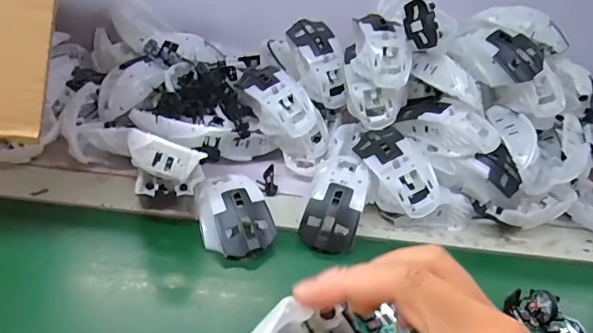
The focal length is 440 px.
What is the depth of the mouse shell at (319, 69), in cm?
52.6
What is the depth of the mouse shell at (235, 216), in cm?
42.5
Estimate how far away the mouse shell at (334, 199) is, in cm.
45.7
